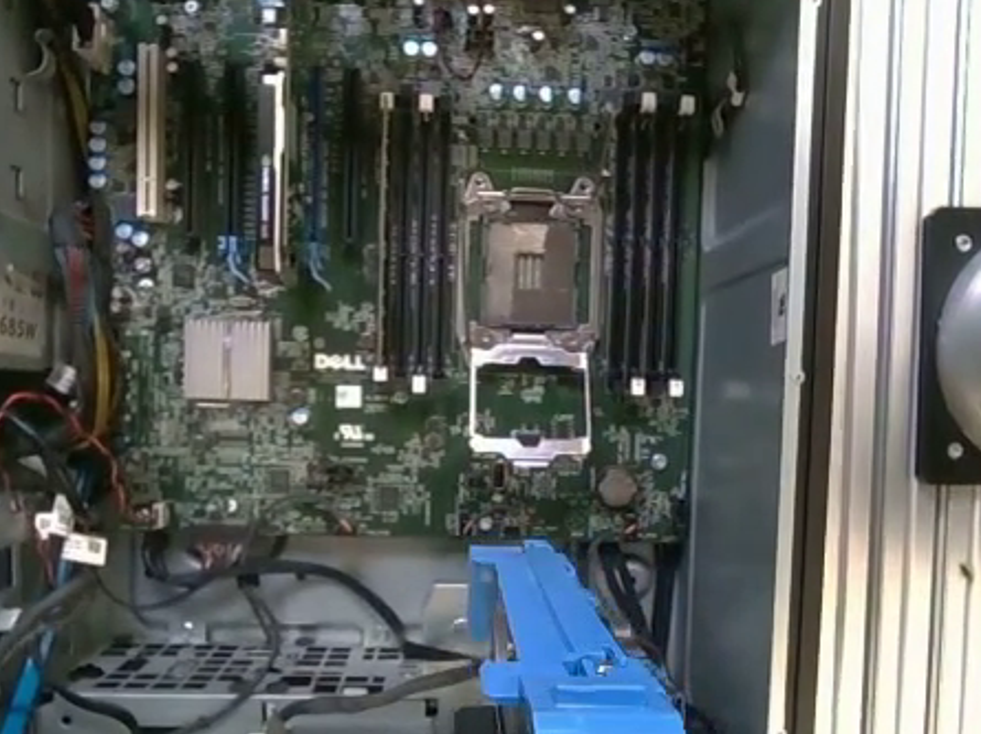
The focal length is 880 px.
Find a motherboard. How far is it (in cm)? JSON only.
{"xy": [404, 206], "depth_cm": 46.1}
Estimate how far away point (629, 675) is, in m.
0.130
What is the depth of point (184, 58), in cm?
44.9
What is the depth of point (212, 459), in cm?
46.9
